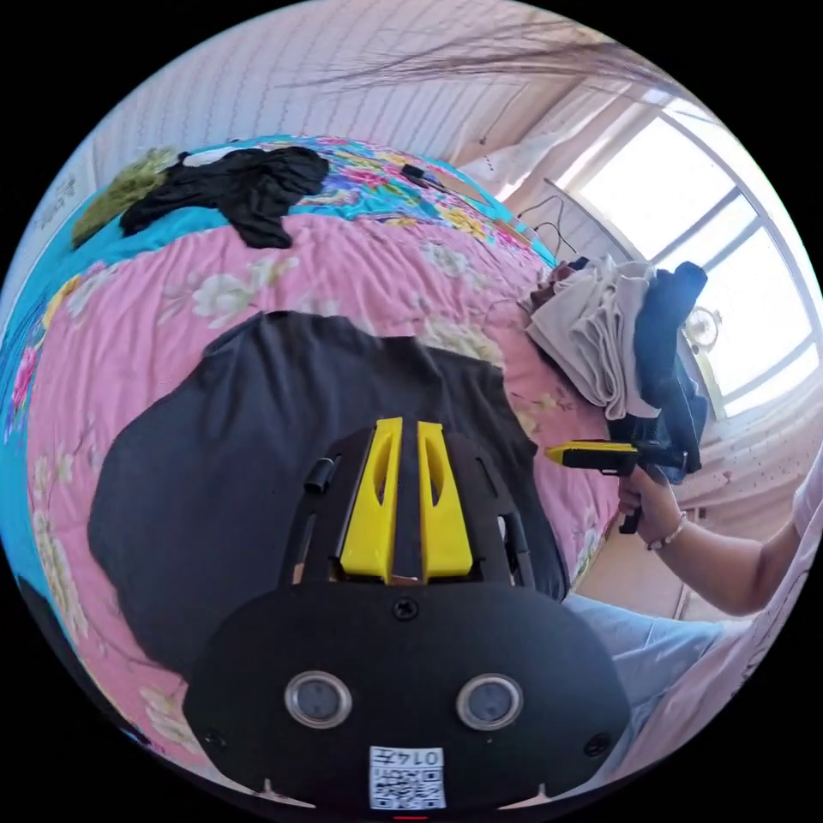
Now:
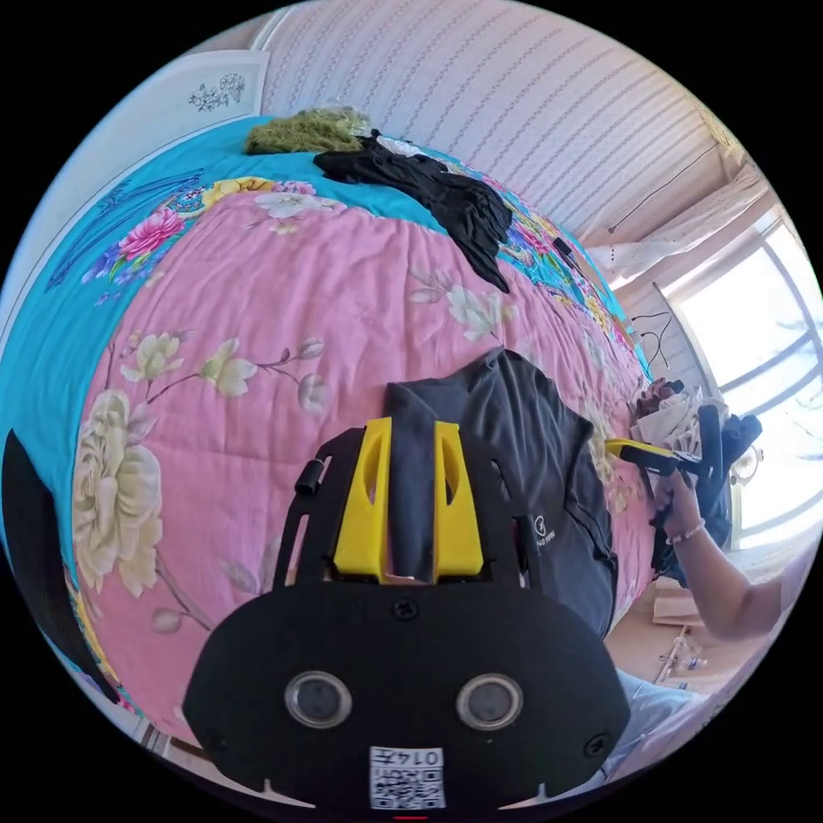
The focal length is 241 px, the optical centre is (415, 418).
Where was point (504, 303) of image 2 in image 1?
[278, 261]
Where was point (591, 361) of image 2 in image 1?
[439, 272]
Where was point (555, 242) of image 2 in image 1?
[404, 169]
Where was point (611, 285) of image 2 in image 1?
[498, 195]
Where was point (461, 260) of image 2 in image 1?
[232, 242]
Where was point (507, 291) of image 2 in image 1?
[288, 245]
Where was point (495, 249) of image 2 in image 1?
[284, 208]
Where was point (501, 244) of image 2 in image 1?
[304, 198]
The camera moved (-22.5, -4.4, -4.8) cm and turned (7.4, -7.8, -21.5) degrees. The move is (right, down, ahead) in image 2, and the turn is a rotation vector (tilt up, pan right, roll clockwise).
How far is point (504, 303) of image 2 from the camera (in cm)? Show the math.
Match in image 1: (278, 261)
Lens distortion: too large to triangulate
Depth ~ 37.3 cm
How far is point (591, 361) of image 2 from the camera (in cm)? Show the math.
Match in image 1: (439, 272)
Lens distortion: too large to triangulate
Depth ~ 47.0 cm
